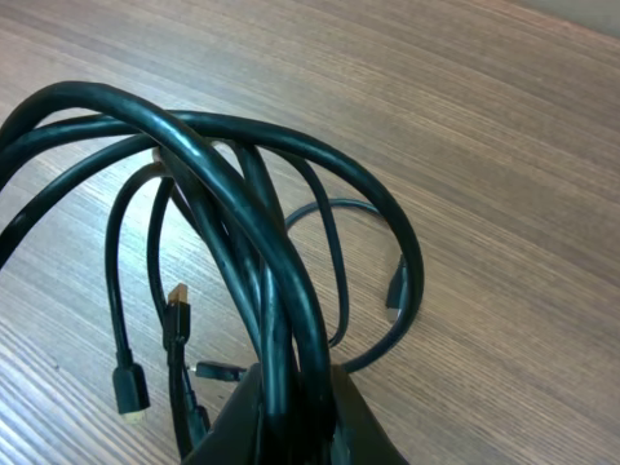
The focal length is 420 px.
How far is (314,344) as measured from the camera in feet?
0.235

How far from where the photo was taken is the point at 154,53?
0.421 metres

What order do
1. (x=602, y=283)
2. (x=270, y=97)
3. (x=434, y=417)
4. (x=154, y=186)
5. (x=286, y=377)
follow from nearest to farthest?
(x=286, y=377), (x=434, y=417), (x=602, y=283), (x=154, y=186), (x=270, y=97)

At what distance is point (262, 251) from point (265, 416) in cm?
2.9

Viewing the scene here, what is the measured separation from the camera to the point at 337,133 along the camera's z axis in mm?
378

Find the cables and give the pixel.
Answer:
[279,297]

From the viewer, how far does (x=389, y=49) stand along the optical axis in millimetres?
406

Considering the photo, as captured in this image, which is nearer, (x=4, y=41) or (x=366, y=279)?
(x=366, y=279)

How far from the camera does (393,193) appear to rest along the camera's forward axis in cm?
35.6

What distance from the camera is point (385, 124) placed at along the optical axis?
14.91 inches

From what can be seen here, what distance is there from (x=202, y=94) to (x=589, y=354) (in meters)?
0.390

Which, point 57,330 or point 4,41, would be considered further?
point 4,41

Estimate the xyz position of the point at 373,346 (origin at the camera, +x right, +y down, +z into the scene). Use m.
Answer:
(0.048, 0.085, 0.314)

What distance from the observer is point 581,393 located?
11.72 inches

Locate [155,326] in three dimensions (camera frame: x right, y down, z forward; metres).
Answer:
(-0.122, 0.074, 0.327)

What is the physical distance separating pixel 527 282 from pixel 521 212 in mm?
58

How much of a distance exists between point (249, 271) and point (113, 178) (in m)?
0.343

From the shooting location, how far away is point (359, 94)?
39.1cm
